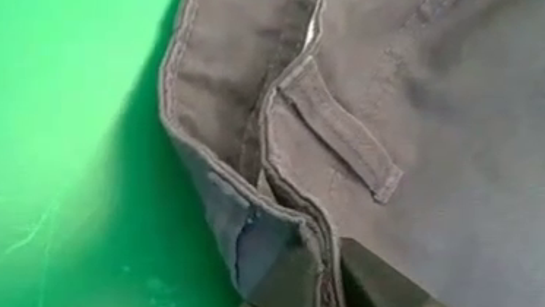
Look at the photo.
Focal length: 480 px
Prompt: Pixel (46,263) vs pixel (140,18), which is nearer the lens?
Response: Pixel (46,263), it seems.

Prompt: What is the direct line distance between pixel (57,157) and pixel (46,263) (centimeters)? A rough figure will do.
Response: That's roughly 3 cm.

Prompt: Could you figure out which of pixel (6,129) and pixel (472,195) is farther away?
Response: My answer is pixel (472,195).

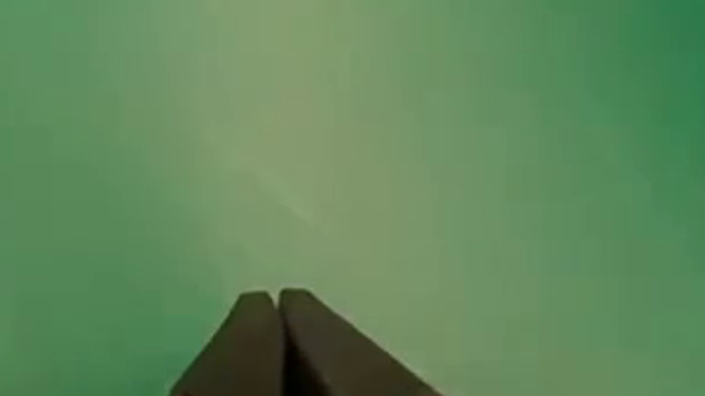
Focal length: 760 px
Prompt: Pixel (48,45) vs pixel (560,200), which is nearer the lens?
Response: Pixel (48,45), it seems.

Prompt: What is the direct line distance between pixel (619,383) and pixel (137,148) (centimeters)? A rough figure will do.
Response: That's roughly 14 cm.

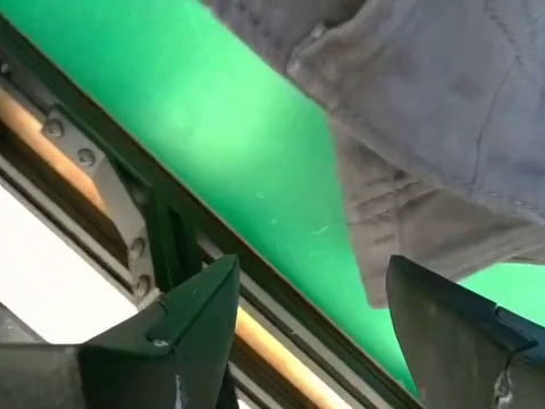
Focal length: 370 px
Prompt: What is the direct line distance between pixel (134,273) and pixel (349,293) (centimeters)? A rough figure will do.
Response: That's roughly 11 cm.

